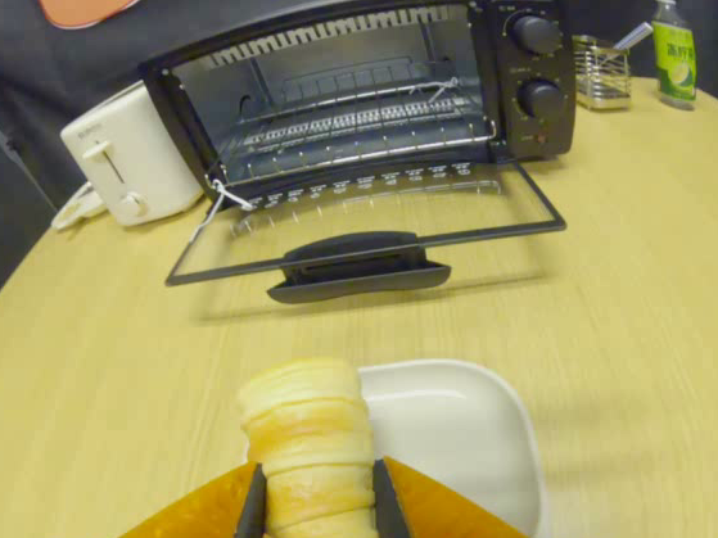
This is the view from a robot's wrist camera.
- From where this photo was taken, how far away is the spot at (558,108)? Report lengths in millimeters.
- About 266 mm.
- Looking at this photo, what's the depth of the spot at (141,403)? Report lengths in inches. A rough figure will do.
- 8 in.
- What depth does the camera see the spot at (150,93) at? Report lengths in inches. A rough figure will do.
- I'd estimate 10 in.
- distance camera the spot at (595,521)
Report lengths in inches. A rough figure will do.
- The camera is 5 in from the spot at (595,521).
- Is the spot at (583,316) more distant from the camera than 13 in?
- No.
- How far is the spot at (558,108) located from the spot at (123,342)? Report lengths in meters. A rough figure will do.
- My estimate is 0.38 m.
